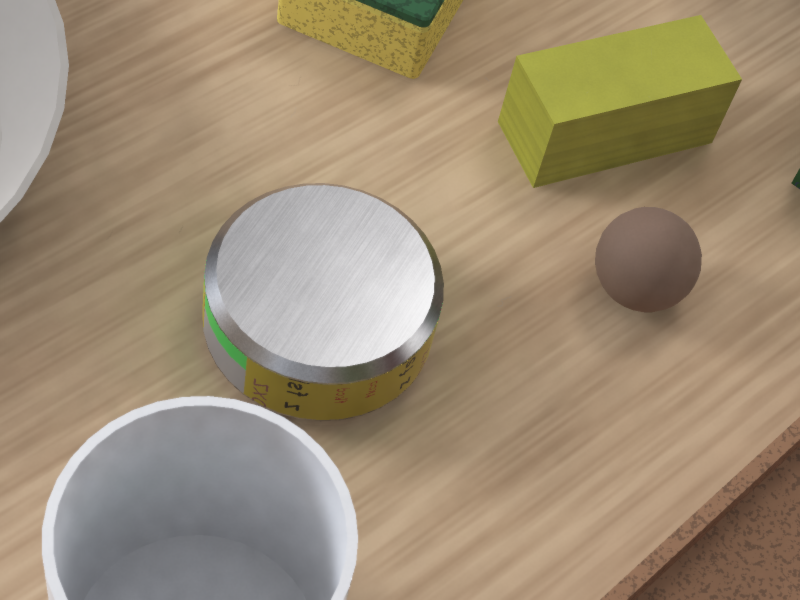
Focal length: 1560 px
**Question:** Could you figure out which of the point at (x=242, y=435) and the ball at (x=648, y=259) is farther away?
**Answer:** ball at (x=648, y=259)

**Question:** In this picture, how far from the camera is the block at (x=617, y=99) in millimeters? Digits only.
**Answer:** 604

**Question:** Please report the distance between the lens and the can at (x=321, y=301). [millimeters] Digits only.
**Answer:** 542

**Question:** Estimate how far from the lens the point at (x=49, y=334) is. [millimeters] Digits only.
**Answer:** 561

**Question:** The point at (x=322, y=326): less than 800 mm from camera? True or false?
**Answer:** True.

**Question:** How far is the point at (x=351, y=356) from the point at (x=322, y=326) in millimeters? Digits only.
**Answer:** 15

